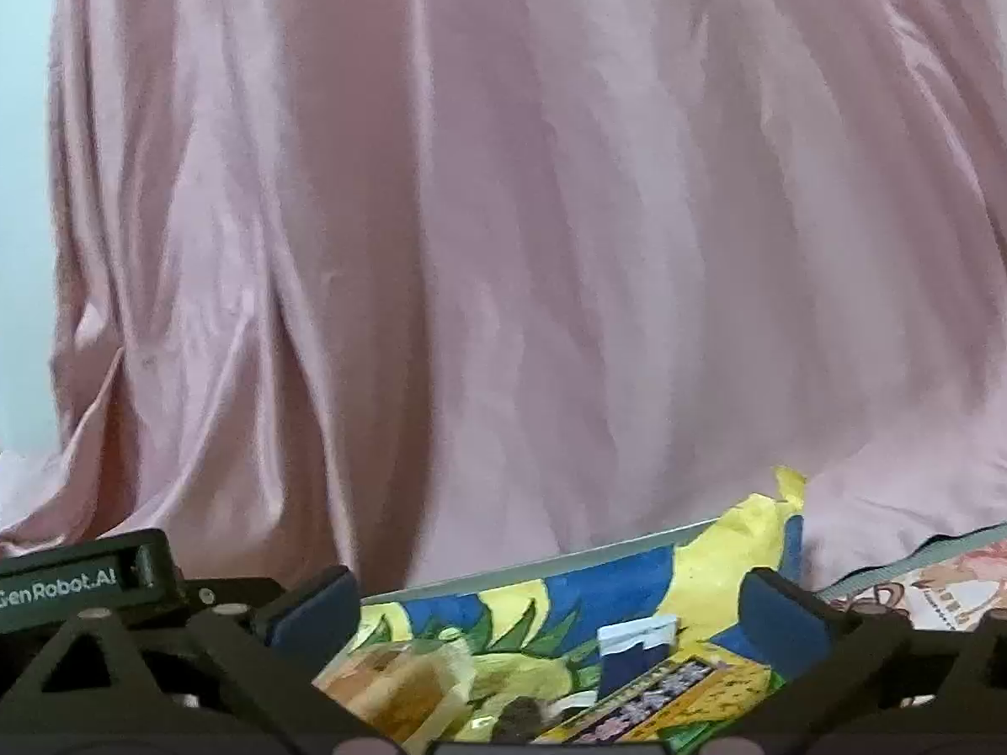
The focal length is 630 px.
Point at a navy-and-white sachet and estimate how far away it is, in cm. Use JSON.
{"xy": [639, 647], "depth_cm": 29.8}
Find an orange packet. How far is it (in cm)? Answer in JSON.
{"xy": [407, 681], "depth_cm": 27.8}
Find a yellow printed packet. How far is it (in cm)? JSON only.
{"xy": [668, 706], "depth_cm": 22.2}
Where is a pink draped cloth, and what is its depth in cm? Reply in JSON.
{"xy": [542, 218], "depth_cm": 45.8}
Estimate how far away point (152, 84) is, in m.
0.475
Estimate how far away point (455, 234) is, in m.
0.517
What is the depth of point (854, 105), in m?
0.364
